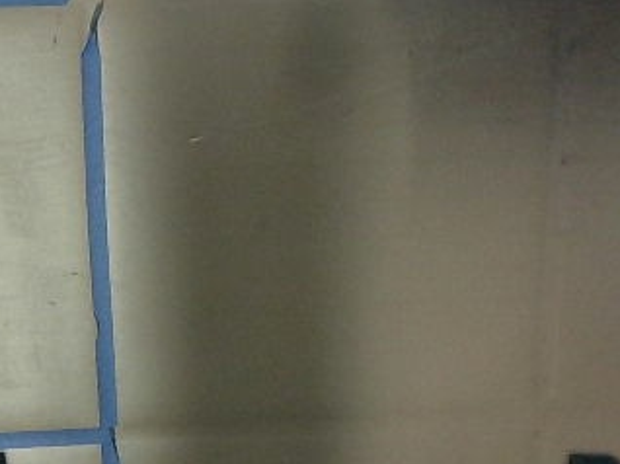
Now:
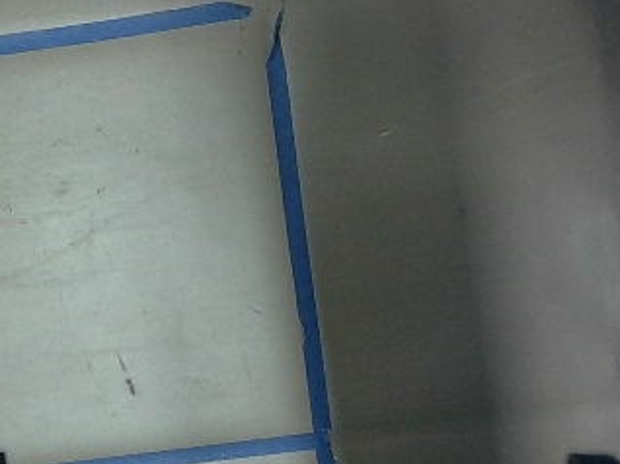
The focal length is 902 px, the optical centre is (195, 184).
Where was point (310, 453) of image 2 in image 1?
[95, 447]
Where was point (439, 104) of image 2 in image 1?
[252, 116]
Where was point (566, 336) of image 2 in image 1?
[353, 354]
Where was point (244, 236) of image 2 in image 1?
[45, 228]
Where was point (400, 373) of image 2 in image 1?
[190, 376]
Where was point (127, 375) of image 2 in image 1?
out of view
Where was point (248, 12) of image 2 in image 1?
out of view
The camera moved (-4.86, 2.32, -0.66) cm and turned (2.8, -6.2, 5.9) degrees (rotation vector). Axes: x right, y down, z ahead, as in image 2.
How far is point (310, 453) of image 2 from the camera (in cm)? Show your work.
Same point in image 1: (95, 447)
Lens distortion: small
With the camera's turn undone = (95, 447) rotated by (-2.8, 6.2, -5.9) degrees = (222, 498)
Disparity in x = 222 - 310 = -88 px
Pixels from centre = 222 - 195 = 27 px
Depth = (focal length * move right - pixels from centre * move ahead) / disparity = (902 * (-4.86) - 27 * (-0.66)) / (-88) = (-4383.72 - (-17.82)) / (-88) = -4365.9 / (-88) = 49.6 cm
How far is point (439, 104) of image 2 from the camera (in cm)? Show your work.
Same point in image 1: (252, 116)
Lens distortion: small
With the camera's turn undone = (252, 116) rotated by (-2.8, 6.2, -5.9) degrees = (345, 149)
Disparity in x = 345 - 439 = -94 px
Pixels from centre = 345 - 195 = 150 px
Depth = (focal length * move right - pixels from centre * move ahead) / disparity = (902 * (-4.86) - 150 * (-0.66)) / (-94) = (-4383.72 - (-99)) / (-94) = -4284.72 / (-94) = 45.6 cm
